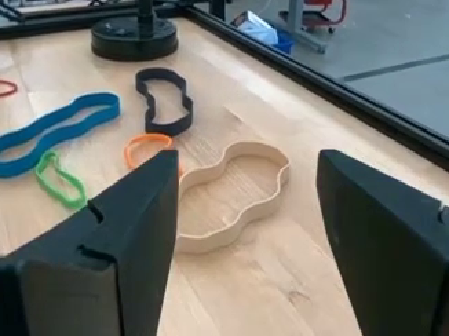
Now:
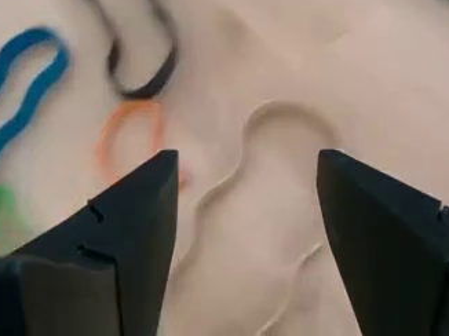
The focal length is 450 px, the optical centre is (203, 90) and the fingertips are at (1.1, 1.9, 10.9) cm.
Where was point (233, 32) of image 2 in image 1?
[231, 120]
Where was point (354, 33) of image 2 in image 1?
[308, 133]
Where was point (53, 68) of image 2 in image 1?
[107, 111]
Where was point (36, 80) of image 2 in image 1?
[94, 113]
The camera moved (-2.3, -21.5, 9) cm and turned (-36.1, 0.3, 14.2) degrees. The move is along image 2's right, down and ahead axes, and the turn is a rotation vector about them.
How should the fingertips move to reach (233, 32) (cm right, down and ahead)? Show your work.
Same point in image 1: (231, 120)
Lens distortion: small
With the camera's turn undone = (231, 120) rotated by (36.1, -0.3, -14.2) degrees = (201, -201)
Shift in y = -201 - 32 = -233 px
Pixels from centre = -201 - 90 = -291 px
Depth = (focal length × move down - pixels from centre × move ahead) / shift = (450 × (-21.5) - (-291) × 9) / (-233) = (-9675 - (-2619)) / (-233) = -7056 / (-233) = 30.3 cm
Right of the camera = (x - centre x) × depth / focal length = (233 - 203) × 30.3 / 450 = 2.0 cm
Down from the camera = (y - centre y) × depth / focal length = (32 - 90) × 30.3 / 450 = -3.9 cm
Offset = (right, down, depth) - fingertips = (2.0, -3.9, 30.3) - (1.1, 1.9, 10.9) = (0.9, -5.8, 19.4) cm
Between the fingers? no
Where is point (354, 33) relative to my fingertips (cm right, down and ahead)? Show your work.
Same point in image 1: (308, 133)
Lens distortion: small
With the camera's turn undone = (308, 133) rotated by (36.1, -0.3, -14.2) degrees = (292, -208)
Shift in y = -208 - 33 = -241 px
Pixels from centre = -208 - 90 = -298 px
Depth = (focal length × move down - pixels from centre × move ahead) / shift = (450 × (-21.5) - (-298) × 9) / (-241) = (-9675 - (-2682)) / (-241) = -6993 / (-241) = 29.0 cm
Right of the camera = (x - centre x) × depth / focal length = (354 - 203) × 29.0 / 450 = 9.7 cm
Down from the camera = (y - centre y) × depth / focal length = (33 - 90) × 29.0 / 450 = -3.7 cm
Offset = (right, down, depth) - fingertips = (9.7, -3.7, 29.0) - (1.1, 1.9, 10.9) = (8.6, -5.6, 18.1) cm
Between the fingers? no
